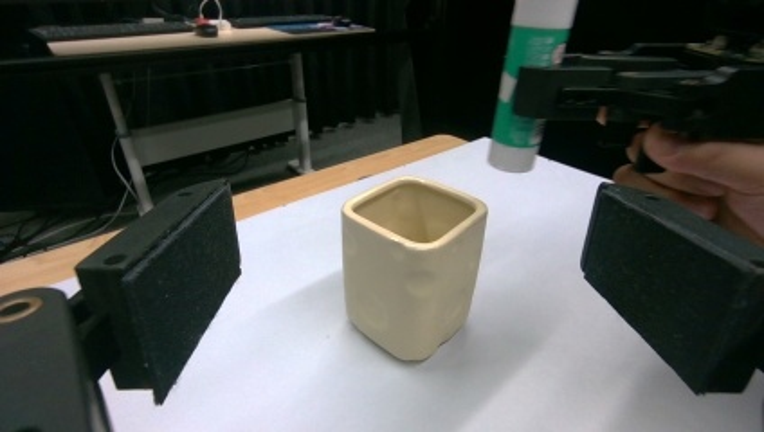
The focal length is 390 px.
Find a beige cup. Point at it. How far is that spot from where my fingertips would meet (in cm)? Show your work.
Where the fingertips would meet: at (417, 223), depth: about 11.2 cm
Beige cup: at (411, 222), depth: about 32.2 cm
Ahead = object depth - fingertip depth = 32.2 - 11.2 = 21.0 cm
Right of the fingertips: about 1.4 cm
Down from the fingertips: about 0.3 cm
Distance = sqrt(ahead^2 + right^2 + down^2) = sqrt(21.0^2 + 1.4^2 + 0.3^2) = 21.0 cm
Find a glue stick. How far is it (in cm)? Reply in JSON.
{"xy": [543, 17], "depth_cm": 17.6}
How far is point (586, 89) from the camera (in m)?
0.18
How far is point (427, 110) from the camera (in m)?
1.50
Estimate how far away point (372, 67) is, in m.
2.60
